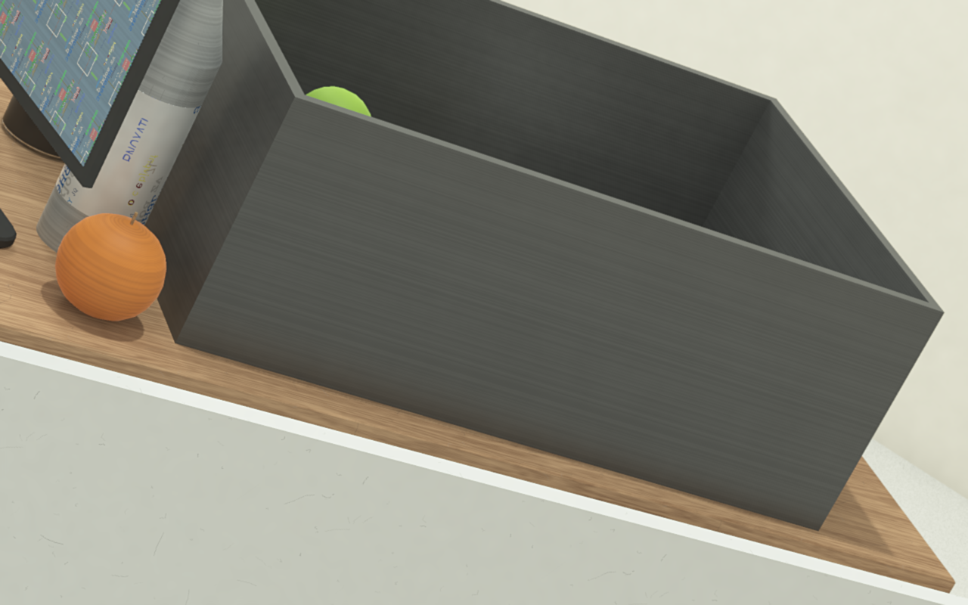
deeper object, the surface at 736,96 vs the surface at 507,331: surface at 736,96
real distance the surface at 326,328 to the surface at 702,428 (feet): 1.1
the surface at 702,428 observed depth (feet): 9.3
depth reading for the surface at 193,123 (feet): 9.0
